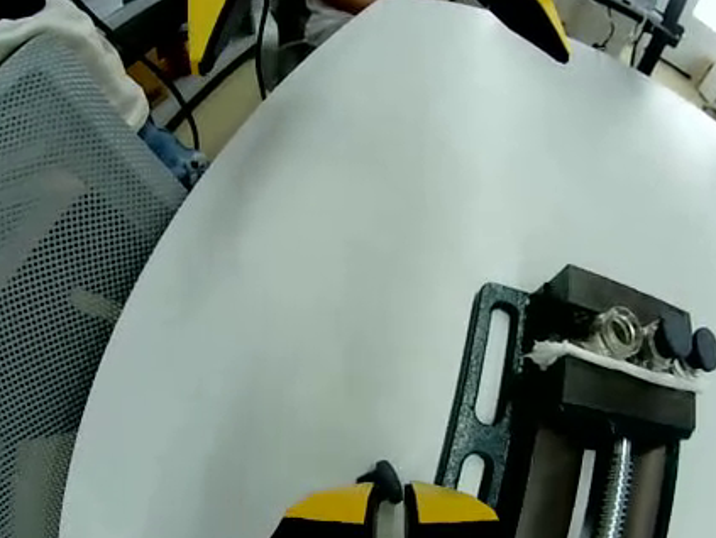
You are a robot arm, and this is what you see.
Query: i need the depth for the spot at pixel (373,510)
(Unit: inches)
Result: 3.2
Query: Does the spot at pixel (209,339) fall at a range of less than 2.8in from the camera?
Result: no
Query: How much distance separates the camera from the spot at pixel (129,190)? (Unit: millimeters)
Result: 193
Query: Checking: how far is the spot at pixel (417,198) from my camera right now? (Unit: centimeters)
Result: 20.5
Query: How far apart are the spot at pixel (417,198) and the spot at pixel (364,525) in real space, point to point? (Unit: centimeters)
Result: 17.2
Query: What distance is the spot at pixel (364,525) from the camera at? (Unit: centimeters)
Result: 7.2
